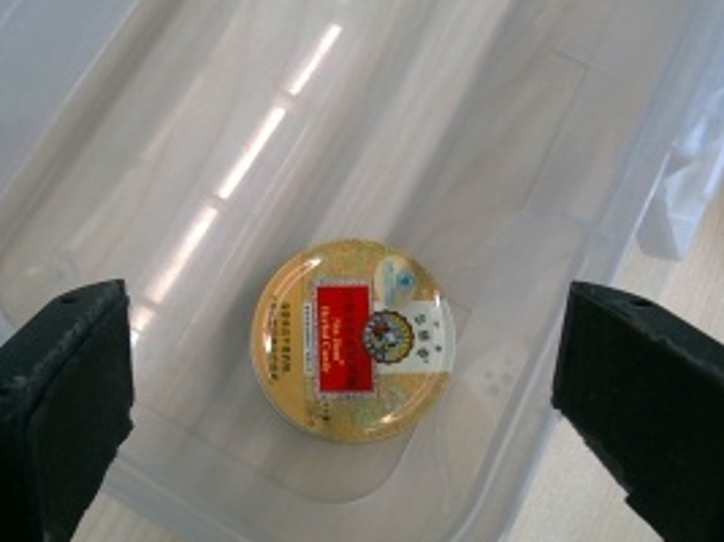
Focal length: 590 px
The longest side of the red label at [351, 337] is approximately 3.6cm.
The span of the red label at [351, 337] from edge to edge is 1.5cm.
